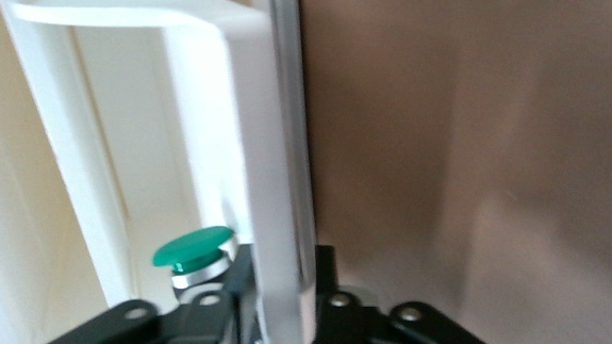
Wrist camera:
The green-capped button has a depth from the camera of 19 cm.
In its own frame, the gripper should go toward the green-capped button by 5 cm left and 0 cm up.
